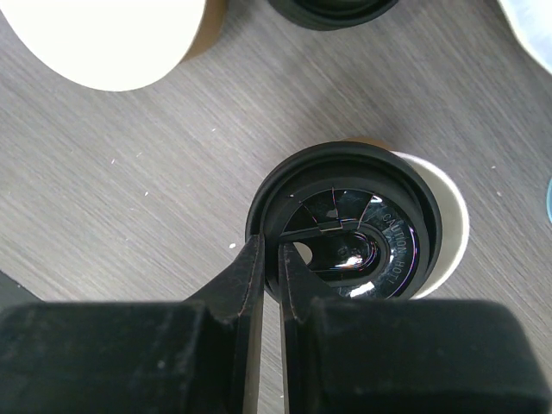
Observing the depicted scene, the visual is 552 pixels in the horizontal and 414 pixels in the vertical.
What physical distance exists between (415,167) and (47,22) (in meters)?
0.17

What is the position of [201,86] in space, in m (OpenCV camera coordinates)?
(-0.052, -0.082, 0.231)

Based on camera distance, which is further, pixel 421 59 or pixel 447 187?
pixel 421 59

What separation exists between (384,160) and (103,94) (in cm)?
20.5

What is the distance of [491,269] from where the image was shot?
26.9cm

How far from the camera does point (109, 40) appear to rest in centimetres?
13.7

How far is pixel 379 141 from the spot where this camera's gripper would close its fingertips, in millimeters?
126

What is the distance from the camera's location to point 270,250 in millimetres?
141

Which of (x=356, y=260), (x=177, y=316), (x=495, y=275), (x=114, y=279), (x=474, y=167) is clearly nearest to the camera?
(x=177, y=316)

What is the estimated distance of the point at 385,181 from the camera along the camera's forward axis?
0.437ft

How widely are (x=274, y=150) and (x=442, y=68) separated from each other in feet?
0.40

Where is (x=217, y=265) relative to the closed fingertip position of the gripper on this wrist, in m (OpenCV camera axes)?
(-0.049, 0.033, 0.142)

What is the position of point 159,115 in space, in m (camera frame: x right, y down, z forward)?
(-0.084, -0.066, 0.241)

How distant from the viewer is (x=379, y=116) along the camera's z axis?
0.23 m

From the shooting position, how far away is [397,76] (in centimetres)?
21.7

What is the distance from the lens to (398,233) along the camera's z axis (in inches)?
5.35

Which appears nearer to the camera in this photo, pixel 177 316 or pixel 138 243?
pixel 177 316

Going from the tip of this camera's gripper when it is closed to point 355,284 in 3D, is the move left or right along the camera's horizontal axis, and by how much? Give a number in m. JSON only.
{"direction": "right", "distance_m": 0.036}

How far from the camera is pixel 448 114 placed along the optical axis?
0.734 feet

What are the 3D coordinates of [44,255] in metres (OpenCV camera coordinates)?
(-0.212, 0.045, 0.304)

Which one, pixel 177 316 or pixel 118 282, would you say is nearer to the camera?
pixel 177 316

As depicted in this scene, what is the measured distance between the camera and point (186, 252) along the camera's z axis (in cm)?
28.8

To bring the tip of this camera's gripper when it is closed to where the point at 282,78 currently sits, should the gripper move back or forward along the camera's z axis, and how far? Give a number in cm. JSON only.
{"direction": "forward", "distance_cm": 7.5}

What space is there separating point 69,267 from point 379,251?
0.951 feet

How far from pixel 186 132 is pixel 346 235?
0.512ft

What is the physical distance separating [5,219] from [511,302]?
0.44 meters

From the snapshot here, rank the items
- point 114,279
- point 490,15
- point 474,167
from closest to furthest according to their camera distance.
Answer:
1. point 490,15
2. point 474,167
3. point 114,279
